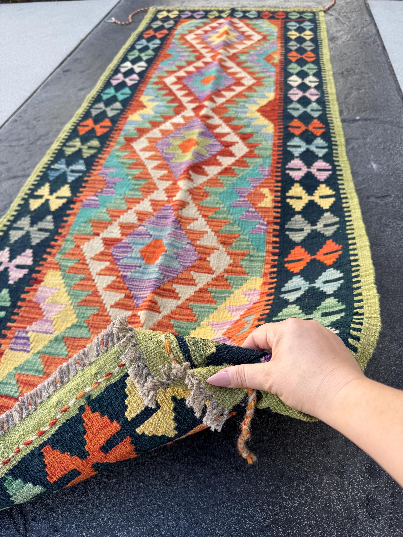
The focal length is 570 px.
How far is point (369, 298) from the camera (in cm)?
57.1
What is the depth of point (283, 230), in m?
0.732
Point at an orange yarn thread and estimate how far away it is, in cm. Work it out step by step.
Pixel: (247, 428)
Endpoints: (247, 462), (251, 389)
Apparent span = √((251 - 247)² + (462 - 389)²) = 73 px
Actual span ≈ 6.5 cm
Distance from the camera = focal length · actual span / apparent span = 570 · 6.5 / 73 = 50.8 cm
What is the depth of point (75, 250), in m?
0.725
